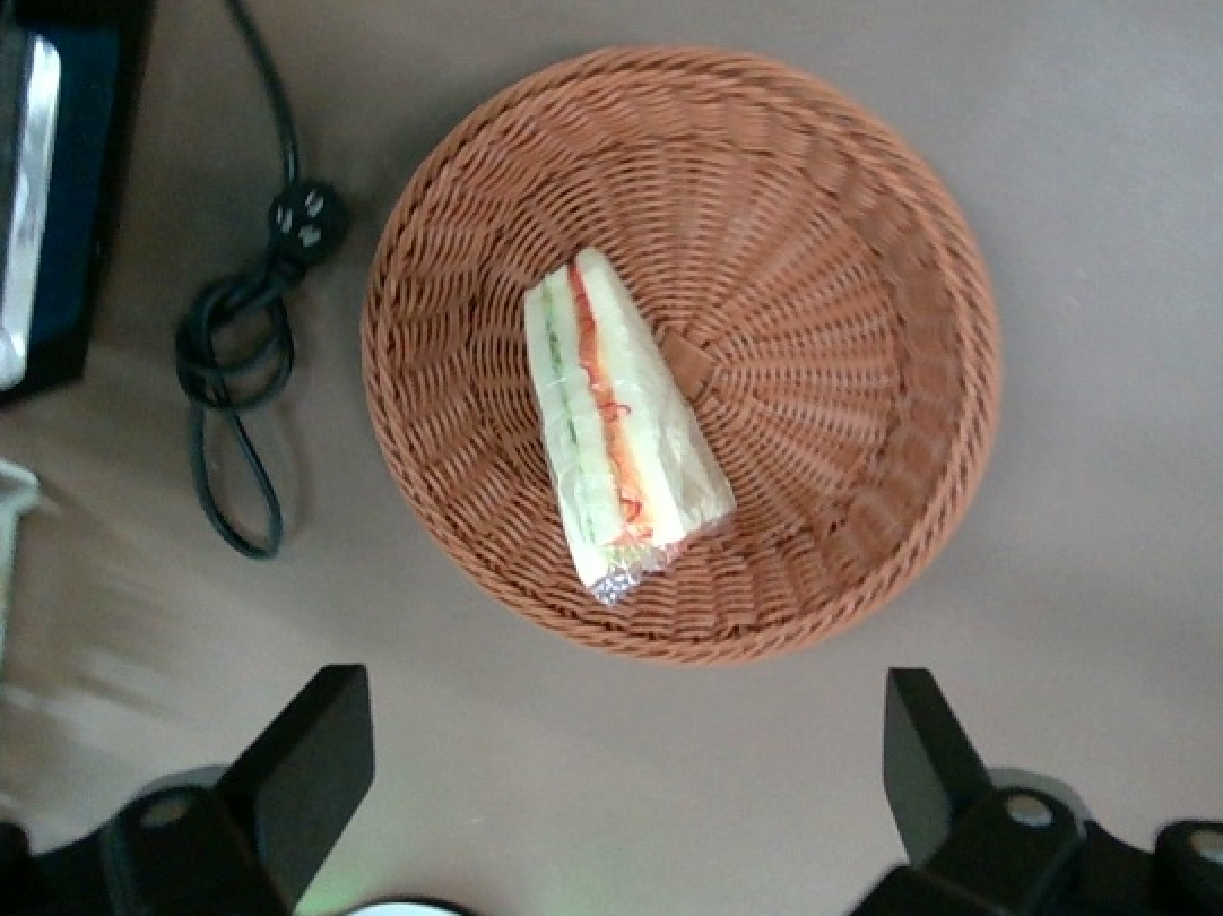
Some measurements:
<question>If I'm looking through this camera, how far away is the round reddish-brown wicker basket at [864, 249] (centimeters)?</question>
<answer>41.1cm.</answer>
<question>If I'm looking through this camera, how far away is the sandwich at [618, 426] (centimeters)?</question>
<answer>36.4cm.</answer>
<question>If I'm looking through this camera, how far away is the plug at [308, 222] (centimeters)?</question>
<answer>42.5cm.</answer>
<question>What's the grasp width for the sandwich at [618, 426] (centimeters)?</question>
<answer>6.7cm.</answer>
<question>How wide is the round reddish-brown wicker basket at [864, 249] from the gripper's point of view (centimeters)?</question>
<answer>28.6cm.</answer>
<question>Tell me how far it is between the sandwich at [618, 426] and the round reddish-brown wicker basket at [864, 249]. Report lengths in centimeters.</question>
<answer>14.5cm.</answer>
